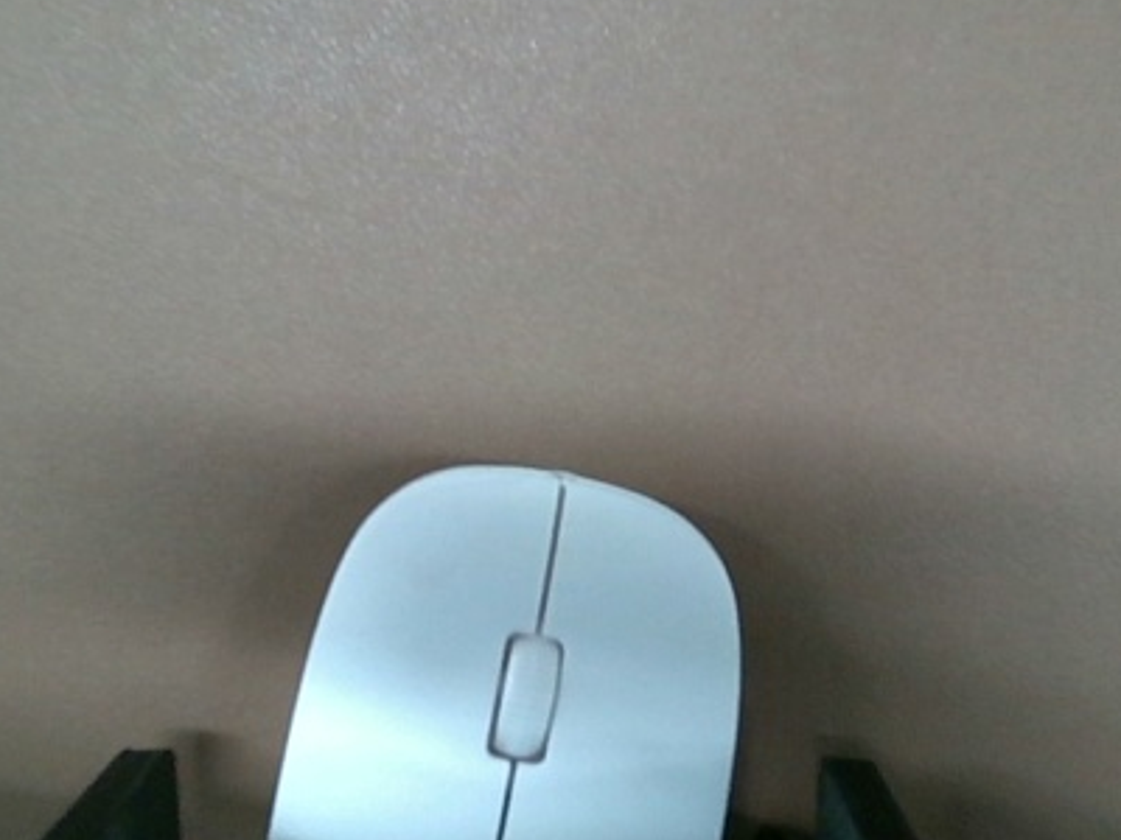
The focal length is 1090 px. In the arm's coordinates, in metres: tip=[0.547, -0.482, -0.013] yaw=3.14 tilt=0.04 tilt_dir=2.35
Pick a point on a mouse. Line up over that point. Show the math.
Mouse: pixel (503, 765)
Where the gripper would land: (498, 780)
Error right in the picture ≈ 0.002 m
Error up in the picture ≈ 0.014 m
Picture right, in the arm's axes = (cos(yaw), sin(yaw)) = (cos(3.14), sin(3.14)) = (-1.000, 0.002)
Picture up, in the arm's axes = (-sin(yaw), cos(yaw)) = (-0.002, -1.000)
Move = error right · picture right + error up · picture up = 0.002 · (-1.000, 0.002) + 0.014 · (-0.002, -1.000) = (-0.002, -0.014) m
Target = tip + move = (0.547, -0.482) + (-0.002, -0.014) = (0.545, -0.496) m
Length of the move = √((-0.002)² + (-0.014)²) = 0.014 m
Already lined up (within 0.02 m)? 0.014 < 0.02, so yes
